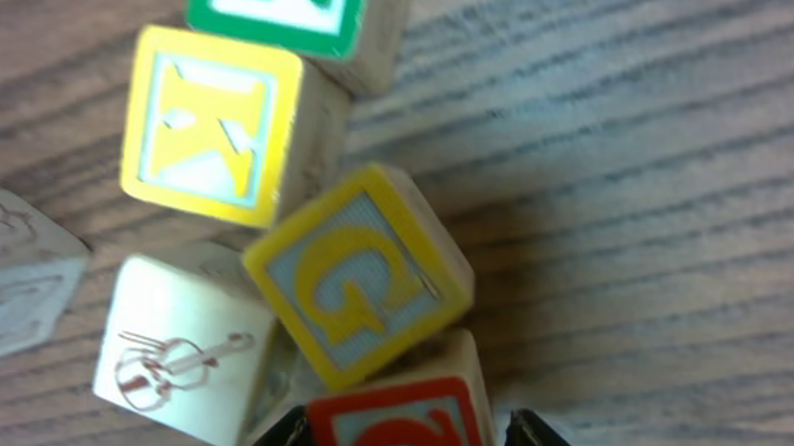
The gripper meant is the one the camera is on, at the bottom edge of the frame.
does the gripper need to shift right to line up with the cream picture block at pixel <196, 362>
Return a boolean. False
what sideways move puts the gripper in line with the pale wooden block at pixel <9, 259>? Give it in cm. Left by 8.4 cm
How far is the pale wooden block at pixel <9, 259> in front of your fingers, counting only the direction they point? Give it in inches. 0.8 in
